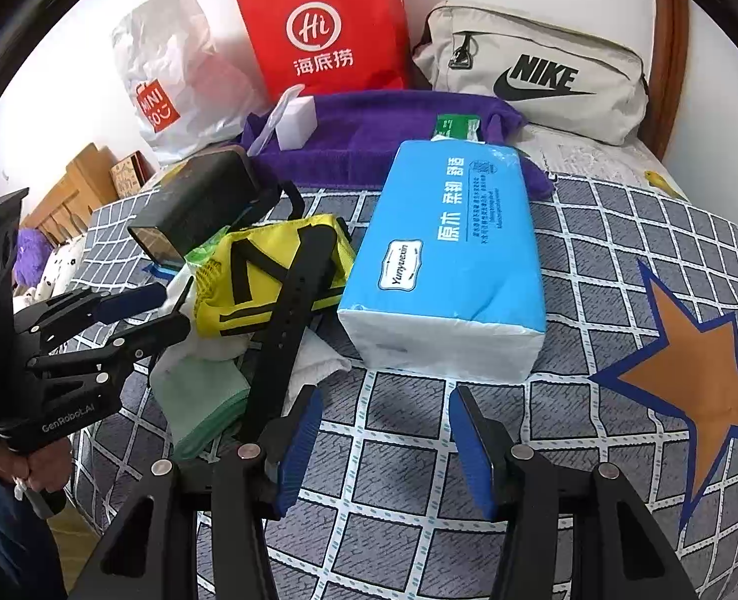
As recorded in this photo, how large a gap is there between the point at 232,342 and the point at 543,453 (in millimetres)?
186

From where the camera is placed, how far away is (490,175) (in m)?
0.16

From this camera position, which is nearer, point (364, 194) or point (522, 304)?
point (522, 304)

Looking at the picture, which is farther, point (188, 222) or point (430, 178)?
point (188, 222)

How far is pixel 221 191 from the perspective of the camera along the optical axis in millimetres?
252

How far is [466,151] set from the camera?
17.9 cm

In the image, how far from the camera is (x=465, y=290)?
118 mm

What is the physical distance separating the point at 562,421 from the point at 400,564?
0.10 metres

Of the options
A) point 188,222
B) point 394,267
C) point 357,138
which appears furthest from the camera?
point 357,138

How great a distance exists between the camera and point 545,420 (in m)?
0.12

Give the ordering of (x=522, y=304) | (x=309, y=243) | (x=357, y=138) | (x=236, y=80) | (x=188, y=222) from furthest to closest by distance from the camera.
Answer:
(x=236, y=80) > (x=357, y=138) > (x=188, y=222) > (x=309, y=243) > (x=522, y=304)

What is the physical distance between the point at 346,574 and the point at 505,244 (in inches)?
6.79

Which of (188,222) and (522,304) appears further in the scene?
(188,222)

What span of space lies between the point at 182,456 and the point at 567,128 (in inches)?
21.11

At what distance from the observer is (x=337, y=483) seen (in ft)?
0.44

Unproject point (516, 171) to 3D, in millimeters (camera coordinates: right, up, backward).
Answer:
(90, 81, -162)

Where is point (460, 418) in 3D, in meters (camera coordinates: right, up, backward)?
(0.033, -0.042, -0.100)

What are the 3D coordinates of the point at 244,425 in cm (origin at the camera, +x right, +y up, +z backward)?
(-6.7, -6.6, -14.4)

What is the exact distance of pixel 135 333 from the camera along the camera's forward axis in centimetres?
13.2

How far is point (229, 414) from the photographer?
5.93 inches

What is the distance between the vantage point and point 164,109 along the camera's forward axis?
0.35 meters

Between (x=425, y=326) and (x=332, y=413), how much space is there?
7.4cm

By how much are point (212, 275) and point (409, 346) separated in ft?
0.39
